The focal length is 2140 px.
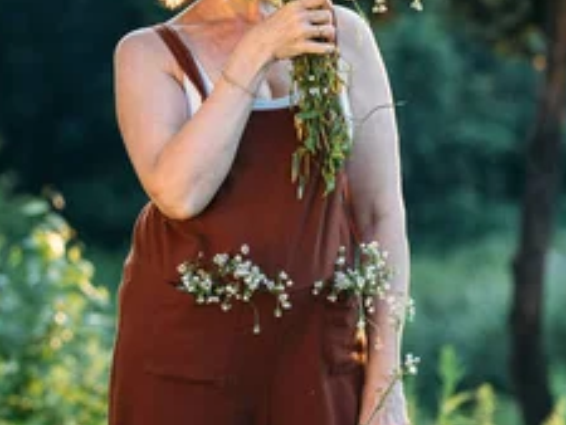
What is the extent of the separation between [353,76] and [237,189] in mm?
305

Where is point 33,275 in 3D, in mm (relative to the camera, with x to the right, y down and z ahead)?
(-1020, 259, 8769)

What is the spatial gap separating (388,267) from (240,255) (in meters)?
0.29

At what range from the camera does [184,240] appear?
379 centimetres

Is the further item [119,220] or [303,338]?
[119,220]

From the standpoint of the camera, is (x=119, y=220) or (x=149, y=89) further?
(x=119, y=220)

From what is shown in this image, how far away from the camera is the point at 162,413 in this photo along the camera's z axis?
12.5 feet

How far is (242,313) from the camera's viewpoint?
12.4 feet

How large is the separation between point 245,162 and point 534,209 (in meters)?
9.46

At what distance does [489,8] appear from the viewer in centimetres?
1350

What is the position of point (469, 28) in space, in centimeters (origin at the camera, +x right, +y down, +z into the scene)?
(121, -119, 1402)

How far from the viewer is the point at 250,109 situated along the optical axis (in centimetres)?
377

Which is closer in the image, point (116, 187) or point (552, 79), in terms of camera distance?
point (552, 79)

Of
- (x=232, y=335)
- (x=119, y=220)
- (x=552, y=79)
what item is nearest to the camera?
(x=232, y=335)

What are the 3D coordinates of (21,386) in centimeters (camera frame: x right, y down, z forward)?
(-106, 70, 866)

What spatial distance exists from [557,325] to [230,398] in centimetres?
2046

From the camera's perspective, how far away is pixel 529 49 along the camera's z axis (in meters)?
14.0

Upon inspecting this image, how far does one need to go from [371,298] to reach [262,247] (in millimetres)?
236

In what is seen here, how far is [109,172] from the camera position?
3801 cm

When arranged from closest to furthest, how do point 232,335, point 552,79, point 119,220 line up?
1. point 232,335
2. point 552,79
3. point 119,220

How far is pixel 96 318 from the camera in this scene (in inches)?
340

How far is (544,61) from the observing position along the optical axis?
518 inches

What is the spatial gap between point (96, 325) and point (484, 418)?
86.9 inches
